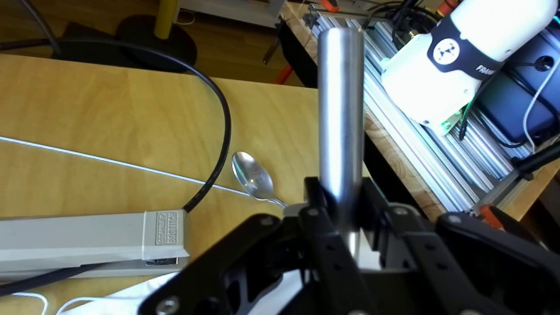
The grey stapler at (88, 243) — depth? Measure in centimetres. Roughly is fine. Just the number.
22
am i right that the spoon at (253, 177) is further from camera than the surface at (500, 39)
no
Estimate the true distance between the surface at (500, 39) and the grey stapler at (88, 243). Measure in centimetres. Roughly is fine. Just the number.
54
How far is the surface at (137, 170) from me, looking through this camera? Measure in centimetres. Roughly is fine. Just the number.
31
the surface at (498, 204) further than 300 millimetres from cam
yes
